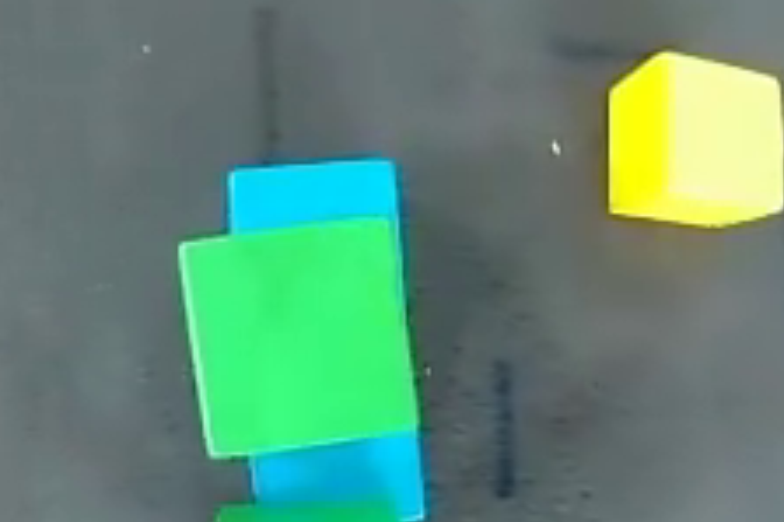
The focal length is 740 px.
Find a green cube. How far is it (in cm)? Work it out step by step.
Pixel: (299, 345)
Edge pixels: (285, 231), (313, 442)
Apparent size = sqrt((313 - 285)^2 + (442 - 231)^2) = 213 px
True size ≈ 2.9 cm
Depth = focal length * true size / apparent size = 740 * 2.9 / 213 = 10.1 cm
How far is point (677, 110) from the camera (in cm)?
13.2
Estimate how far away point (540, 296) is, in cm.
16.0
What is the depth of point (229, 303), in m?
0.10
